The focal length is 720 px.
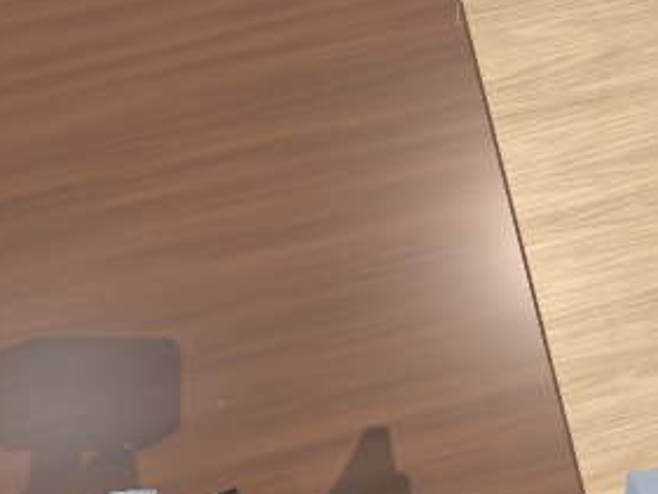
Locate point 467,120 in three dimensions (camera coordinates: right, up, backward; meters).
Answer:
(0.054, 0.049, -0.273)

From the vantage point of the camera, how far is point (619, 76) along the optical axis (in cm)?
120.8

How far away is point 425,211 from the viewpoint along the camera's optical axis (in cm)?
27.1

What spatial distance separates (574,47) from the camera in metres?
1.218

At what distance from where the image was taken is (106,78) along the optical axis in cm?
28.5

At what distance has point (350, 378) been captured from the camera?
0.884 feet

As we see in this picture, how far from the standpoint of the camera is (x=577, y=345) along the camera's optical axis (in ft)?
3.876

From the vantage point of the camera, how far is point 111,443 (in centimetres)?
27.5

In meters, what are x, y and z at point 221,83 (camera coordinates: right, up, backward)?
(-0.040, 0.063, -0.282)

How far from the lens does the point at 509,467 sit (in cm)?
26.2

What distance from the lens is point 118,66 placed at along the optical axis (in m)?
0.285
